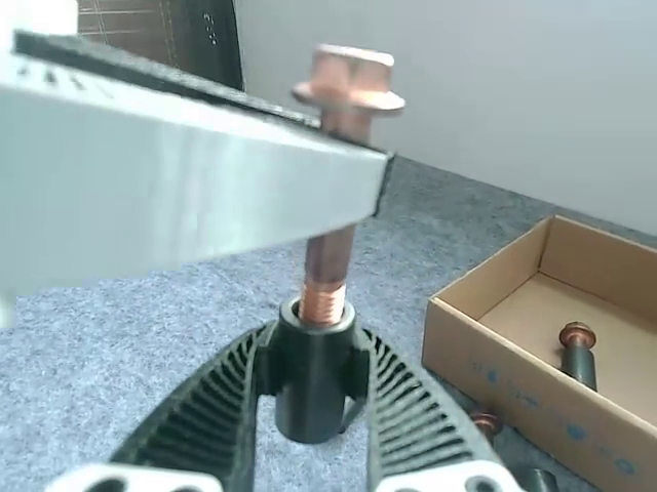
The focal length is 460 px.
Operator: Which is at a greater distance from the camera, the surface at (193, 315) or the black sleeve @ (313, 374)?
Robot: the surface at (193, 315)
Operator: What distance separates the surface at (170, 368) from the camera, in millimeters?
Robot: roughly 288 mm
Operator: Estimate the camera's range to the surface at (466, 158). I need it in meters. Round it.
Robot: roughly 0.51 m
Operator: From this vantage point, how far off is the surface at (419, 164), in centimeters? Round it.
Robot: roughly 55 cm
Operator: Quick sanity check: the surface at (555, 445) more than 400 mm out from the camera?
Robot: no
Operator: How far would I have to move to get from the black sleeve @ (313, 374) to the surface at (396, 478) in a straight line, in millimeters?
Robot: roughly 40 mm
